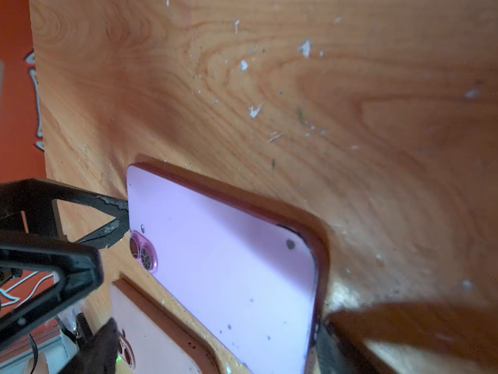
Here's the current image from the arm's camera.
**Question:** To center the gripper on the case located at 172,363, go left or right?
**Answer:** Left

